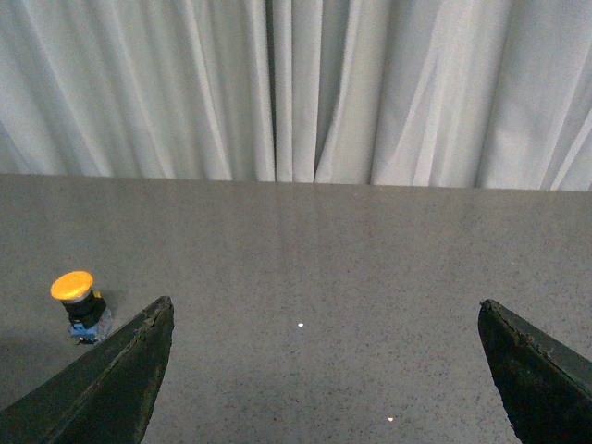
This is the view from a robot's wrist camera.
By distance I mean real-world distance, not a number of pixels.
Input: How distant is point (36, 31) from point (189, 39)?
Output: About 0.260 m
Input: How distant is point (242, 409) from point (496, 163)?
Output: About 0.546 m
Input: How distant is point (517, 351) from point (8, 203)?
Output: About 0.816 m
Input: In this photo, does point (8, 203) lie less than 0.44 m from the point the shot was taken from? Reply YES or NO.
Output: NO
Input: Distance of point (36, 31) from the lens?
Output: About 0.599 m
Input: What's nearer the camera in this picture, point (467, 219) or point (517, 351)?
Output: Point (517, 351)
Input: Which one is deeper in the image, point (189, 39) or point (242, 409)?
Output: Point (189, 39)
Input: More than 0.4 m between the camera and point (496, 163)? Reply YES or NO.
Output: YES
